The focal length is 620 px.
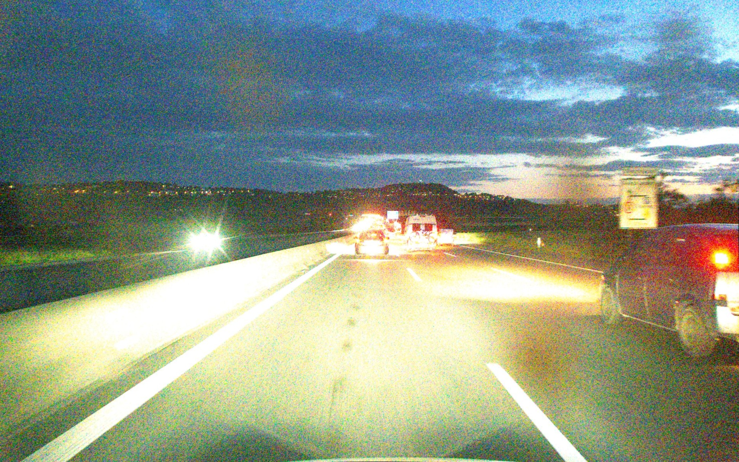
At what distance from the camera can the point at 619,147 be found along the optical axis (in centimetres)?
3378

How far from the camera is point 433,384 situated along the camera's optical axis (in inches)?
241

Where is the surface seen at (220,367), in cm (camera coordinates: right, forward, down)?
(-172, 687, 148)

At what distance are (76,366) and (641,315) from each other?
7.67m

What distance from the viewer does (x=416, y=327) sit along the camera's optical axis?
9796 mm

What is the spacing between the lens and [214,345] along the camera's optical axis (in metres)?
8.04

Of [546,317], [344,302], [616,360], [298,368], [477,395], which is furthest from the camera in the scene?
[344,302]

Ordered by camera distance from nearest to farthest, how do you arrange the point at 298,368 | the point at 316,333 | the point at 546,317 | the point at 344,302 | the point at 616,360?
the point at 298,368 → the point at 616,360 → the point at 316,333 → the point at 546,317 → the point at 344,302

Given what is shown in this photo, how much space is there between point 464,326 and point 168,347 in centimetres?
453

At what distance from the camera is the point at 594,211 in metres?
35.8

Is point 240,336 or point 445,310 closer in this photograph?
point 240,336

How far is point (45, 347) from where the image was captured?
218 inches

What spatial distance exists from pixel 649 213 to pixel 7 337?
116 ft

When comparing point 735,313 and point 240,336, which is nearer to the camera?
point 735,313

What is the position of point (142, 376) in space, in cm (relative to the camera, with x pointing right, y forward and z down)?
(-239, 635, 145)

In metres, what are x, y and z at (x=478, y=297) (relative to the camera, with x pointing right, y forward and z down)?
(2.35, 14.24, 1.52)

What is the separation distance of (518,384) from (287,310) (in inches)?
248

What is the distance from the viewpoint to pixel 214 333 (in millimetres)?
8934

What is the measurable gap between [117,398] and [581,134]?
33747 millimetres

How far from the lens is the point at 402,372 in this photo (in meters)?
6.70

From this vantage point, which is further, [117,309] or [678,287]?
[678,287]

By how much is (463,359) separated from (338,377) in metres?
1.72

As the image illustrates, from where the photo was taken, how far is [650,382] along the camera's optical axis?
6.30 meters
